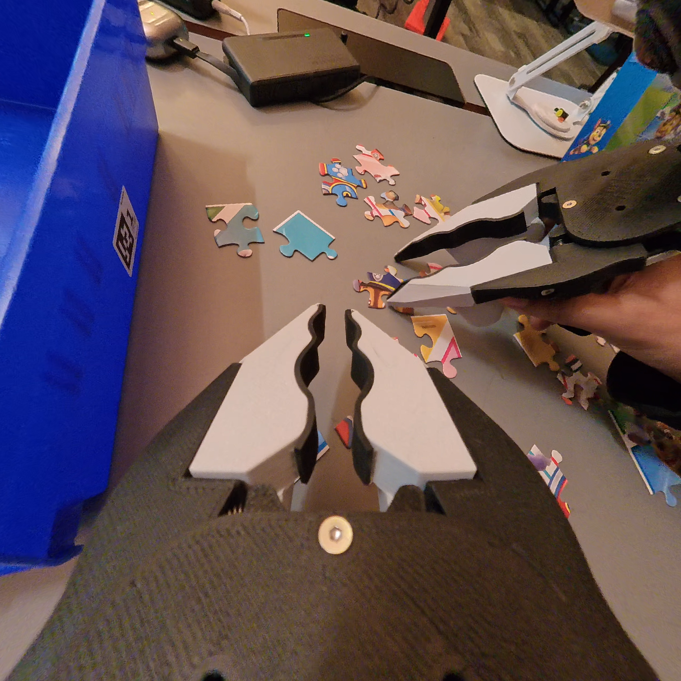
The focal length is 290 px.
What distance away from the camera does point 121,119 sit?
14.2cm

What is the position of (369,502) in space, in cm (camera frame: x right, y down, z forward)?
(1.7, 9.4, 16.5)

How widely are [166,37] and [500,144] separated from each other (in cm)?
38.4

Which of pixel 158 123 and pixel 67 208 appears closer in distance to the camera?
pixel 67 208

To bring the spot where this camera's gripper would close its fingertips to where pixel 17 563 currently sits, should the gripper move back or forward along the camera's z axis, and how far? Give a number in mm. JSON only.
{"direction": "back", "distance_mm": 79}

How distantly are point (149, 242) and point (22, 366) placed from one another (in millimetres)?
146

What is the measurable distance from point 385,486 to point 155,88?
35.6cm

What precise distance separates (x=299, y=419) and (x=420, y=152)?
13.73 inches

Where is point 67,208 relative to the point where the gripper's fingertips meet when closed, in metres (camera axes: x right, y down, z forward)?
(-0.089, -0.029, -0.060)

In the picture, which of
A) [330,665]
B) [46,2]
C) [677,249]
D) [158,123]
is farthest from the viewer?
[158,123]

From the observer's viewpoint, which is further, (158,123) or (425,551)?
(158,123)

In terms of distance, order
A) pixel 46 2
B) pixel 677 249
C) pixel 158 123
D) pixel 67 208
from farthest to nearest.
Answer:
1. pixel 158 123
2. pixel 46 2
3. pixel 677 249
4. pixel 67 208

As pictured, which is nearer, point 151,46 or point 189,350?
point 189,350

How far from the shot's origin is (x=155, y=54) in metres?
0.254

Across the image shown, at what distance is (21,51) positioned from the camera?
0.182 meters

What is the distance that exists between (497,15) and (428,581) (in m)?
4.584

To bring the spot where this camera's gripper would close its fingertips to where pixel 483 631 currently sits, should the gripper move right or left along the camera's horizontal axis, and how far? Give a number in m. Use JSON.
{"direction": "right", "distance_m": 0.020}

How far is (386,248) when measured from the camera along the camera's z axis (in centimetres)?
24.8

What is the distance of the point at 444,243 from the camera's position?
215 mm

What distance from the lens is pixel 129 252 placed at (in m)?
0.162

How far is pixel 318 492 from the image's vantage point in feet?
0.524

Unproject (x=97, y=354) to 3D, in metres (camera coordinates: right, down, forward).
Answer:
(-0.102, 0.006, 0.119)

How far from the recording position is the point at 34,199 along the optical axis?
7.8 centimetres

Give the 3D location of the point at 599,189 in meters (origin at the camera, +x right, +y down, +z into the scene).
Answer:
(0.136, -0.079, 0.150)

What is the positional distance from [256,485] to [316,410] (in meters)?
0.115

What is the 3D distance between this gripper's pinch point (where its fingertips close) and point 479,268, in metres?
0.091

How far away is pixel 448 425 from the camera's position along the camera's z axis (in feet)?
0.248
